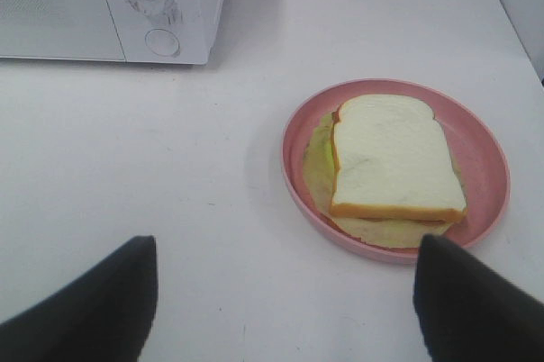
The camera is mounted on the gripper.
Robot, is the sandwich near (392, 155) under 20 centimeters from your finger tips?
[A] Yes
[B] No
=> [B] No
